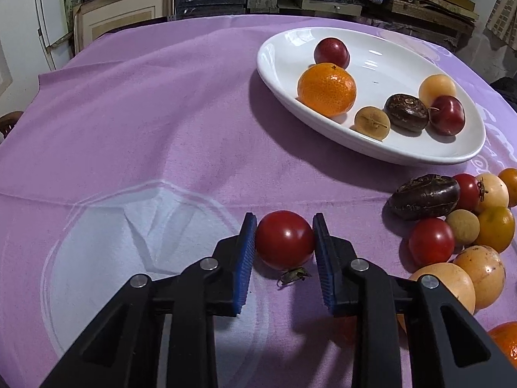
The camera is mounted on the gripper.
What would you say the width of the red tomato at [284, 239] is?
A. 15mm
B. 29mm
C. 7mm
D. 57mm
B.

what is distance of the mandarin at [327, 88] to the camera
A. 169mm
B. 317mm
A.

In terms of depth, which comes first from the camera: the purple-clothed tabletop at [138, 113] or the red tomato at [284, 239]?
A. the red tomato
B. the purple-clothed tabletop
A.

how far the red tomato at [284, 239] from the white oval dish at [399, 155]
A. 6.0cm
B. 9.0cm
B.

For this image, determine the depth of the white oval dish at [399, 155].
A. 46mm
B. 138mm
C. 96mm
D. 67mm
B.

